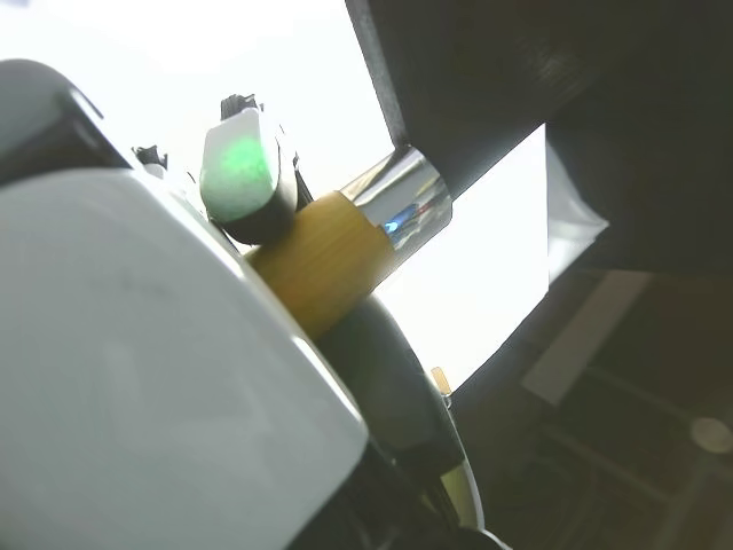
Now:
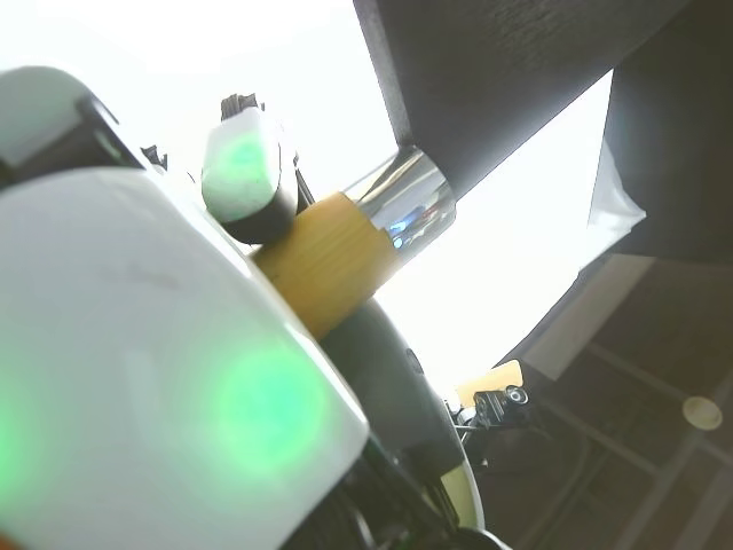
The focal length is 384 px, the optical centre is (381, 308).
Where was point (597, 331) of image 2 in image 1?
[595, 353]
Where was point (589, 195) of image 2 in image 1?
[543, 205]
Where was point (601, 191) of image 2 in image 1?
[557, 203]
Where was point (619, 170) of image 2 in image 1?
[573, 179]
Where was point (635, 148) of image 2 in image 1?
[586, 157]
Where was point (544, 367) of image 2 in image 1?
[542, 391]
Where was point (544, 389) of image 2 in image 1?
[545, 414]
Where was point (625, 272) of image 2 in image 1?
[620, 292]
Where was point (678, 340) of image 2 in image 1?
[680, 360]
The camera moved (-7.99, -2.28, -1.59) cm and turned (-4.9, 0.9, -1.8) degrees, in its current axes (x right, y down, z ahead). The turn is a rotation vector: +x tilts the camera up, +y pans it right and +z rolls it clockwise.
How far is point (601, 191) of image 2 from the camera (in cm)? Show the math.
Match in image 1: (557, 203)
Lens distortion: too large to triangulate
Depth by eye ≈ 60.5 cm
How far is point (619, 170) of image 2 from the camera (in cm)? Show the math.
Match in image 1: (573, 179)
Lens distortion: too large to triangulate
Depth by eye ≈ 59.9 cm
